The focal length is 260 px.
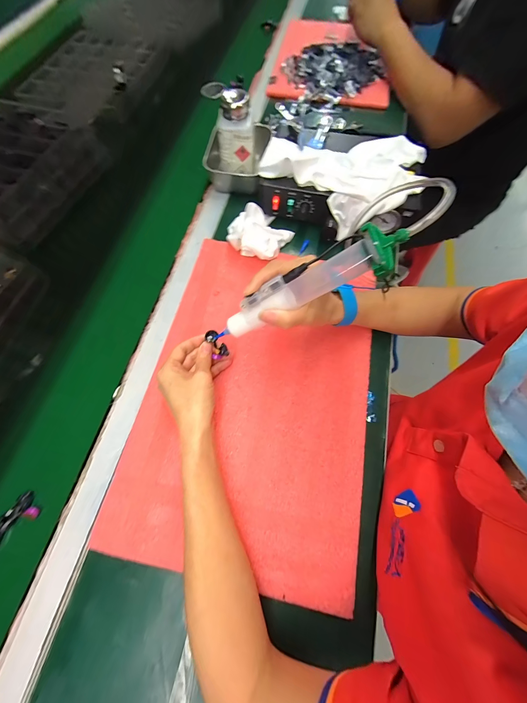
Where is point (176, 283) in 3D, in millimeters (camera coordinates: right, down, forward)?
(-133, -104, 397)

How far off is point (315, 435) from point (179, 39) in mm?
1331

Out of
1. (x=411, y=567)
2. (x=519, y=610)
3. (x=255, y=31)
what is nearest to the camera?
(x=519, y=610)

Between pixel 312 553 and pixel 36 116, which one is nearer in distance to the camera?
pixel 312 553

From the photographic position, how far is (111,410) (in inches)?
12.77

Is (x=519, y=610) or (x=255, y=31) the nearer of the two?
(x=519, y=610)

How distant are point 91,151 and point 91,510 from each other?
0.570 metres

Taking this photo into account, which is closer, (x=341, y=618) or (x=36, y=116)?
(x=341, y=618)

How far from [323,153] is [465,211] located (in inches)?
24.62

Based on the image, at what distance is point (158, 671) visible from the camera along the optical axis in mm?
241

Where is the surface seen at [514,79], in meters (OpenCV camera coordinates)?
(0.446, -0.484, 0.464)

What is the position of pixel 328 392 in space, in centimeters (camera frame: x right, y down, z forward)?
(8.0, 5.1, 32.3)

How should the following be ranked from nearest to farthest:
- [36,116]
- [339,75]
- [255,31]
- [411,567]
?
[411,567]
[36,116]
[339,75]
[255,31]

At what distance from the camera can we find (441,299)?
13.35 inches

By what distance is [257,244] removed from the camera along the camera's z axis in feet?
1.191

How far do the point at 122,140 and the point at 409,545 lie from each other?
782 millimetres

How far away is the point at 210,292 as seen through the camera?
1.241ft

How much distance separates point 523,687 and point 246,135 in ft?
1.820

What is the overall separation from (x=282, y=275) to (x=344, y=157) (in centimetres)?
29.9

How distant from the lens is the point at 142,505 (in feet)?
0.912

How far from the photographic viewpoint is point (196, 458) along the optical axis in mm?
244

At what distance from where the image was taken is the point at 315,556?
26.5 cm

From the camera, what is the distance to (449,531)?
0.649ft
